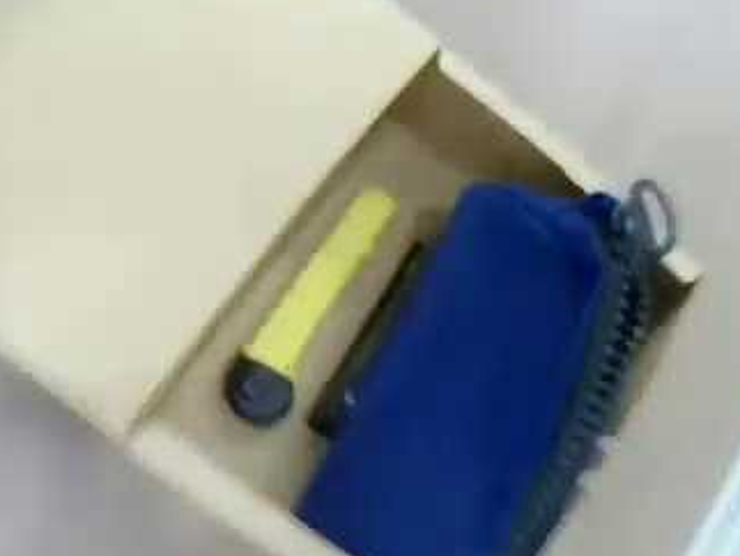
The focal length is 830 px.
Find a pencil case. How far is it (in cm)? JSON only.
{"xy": [463, 371], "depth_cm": 38.3}
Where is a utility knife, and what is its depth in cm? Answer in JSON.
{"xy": [306, 302], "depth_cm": 42.1}
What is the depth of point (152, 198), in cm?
32.6
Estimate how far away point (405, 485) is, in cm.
36.9
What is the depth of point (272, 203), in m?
0.34
